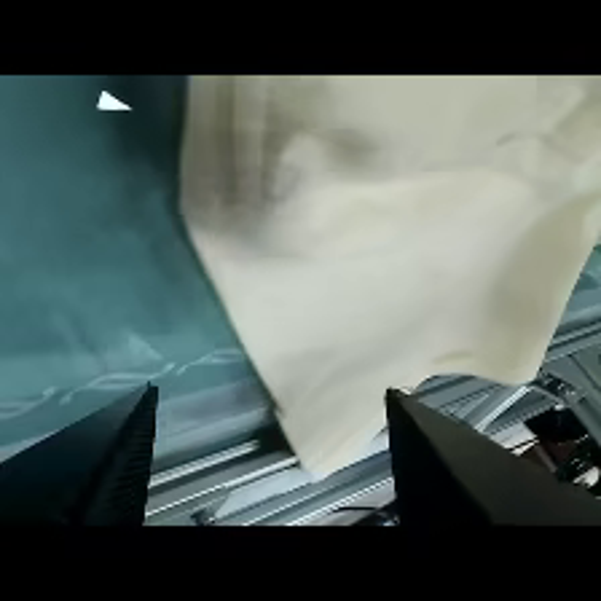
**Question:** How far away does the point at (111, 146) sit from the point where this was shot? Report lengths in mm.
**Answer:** 149 millimetres

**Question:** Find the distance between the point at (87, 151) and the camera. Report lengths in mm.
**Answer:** 147 millimetres

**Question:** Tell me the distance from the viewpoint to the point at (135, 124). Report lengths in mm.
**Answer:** 147 millimetres

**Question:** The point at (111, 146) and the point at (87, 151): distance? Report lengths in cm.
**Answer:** 0.6 centimetres

